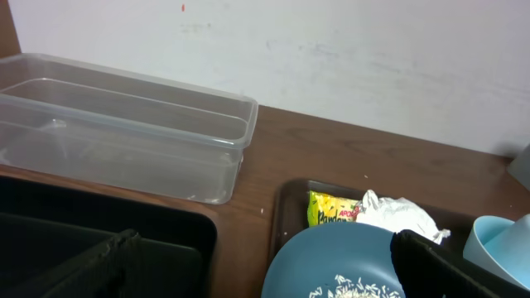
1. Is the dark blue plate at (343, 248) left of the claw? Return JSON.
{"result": false}
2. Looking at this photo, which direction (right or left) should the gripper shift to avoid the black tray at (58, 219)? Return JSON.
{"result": "right"}
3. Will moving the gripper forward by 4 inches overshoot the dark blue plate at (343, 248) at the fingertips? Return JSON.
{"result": false}
